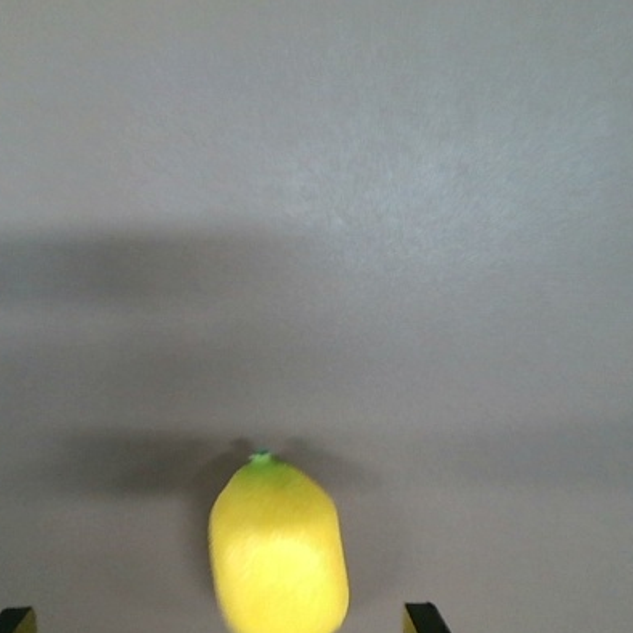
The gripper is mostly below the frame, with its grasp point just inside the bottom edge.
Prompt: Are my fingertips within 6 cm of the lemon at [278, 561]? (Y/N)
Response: N

